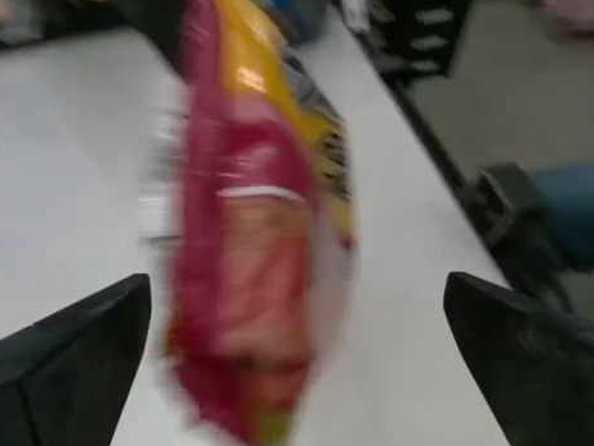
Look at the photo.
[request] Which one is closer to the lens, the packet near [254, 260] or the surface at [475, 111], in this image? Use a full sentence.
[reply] Of the two, the packet near [254, 260] and the surface at [475, 111], the one nearest the camera is the packet near [254, 260].
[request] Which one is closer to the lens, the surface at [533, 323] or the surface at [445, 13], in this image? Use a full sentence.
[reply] Of the two, the surface at [533, 323] and the surface at [445, 13], the one nearest the camera is the surface at [533, 323].
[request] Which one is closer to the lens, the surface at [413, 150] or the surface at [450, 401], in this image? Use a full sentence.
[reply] Of the two, the surface at [413, 150] and the surface at [450, 401], the one nearest the camera is the surface at [450, 401].
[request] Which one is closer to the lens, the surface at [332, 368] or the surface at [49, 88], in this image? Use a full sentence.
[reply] Of the two, the surface at [332, 368] and the surface at [49, 88], the one nearest the camera is the surface at [332, 368].
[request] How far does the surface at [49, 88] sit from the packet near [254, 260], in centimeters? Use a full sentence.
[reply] A string stretched from the packet near [254, 260] to the surface at [49, 88] would measure 51.8 centimetres.
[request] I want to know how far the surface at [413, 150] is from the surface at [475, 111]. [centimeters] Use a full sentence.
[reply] A string stretched from the surface at [413, 150] to the surface at [475, 111] would measure 150.5 centimetres.
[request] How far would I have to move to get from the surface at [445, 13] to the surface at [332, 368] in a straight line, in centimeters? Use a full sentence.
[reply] The surface at [332, 368] lies at a distance from the surface at [445, 13] of about 59.7 centimetres.
